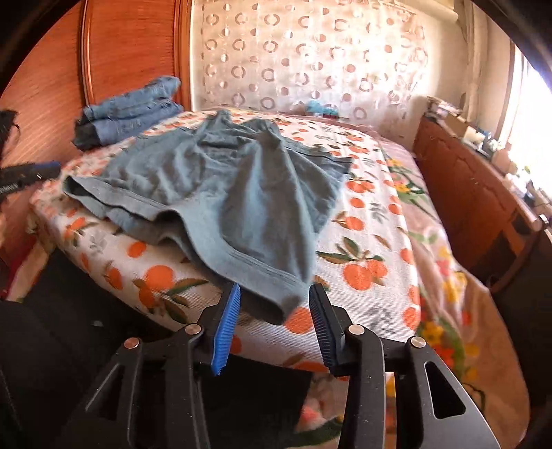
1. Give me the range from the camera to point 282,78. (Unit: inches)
68.4 inches
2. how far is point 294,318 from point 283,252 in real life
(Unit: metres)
0.054 metres
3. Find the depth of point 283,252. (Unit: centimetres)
17.3 centimetres
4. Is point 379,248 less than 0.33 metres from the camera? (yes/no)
Yes
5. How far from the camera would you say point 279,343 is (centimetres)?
13.0 centimetres
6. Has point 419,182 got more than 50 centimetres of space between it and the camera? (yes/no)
Yes
